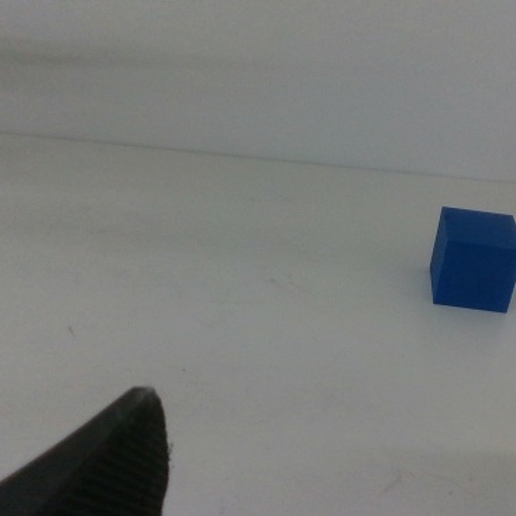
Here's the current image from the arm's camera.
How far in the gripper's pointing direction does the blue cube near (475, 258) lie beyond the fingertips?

approximately 30.4 centimeters

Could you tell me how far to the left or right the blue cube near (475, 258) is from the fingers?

8.7 centimeters right

